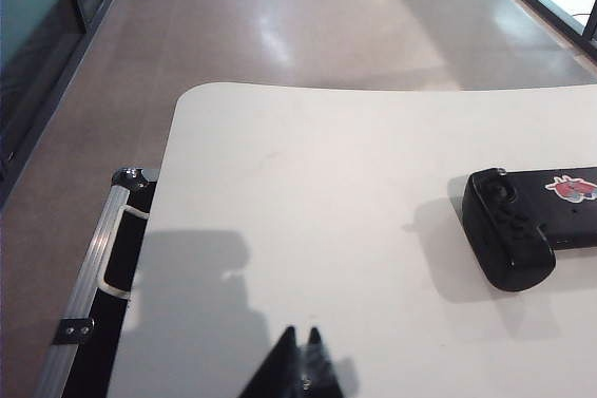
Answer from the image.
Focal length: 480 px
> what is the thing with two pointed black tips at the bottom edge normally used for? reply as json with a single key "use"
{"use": "grabbing and picking up objects"}
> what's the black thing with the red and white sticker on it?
looks like a handheld controller
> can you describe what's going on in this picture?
a white tabletop with rounded corners fills most of the view, with a black device bearing a colourful sticker on its right side. shadows fall across the surface, and the dark tips of a gripper poke in at the bottom. to the left there's a black case with silver metal edging, and a shiny brownish floor stretches out behind.
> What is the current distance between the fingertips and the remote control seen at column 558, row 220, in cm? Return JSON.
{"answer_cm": 35.2}
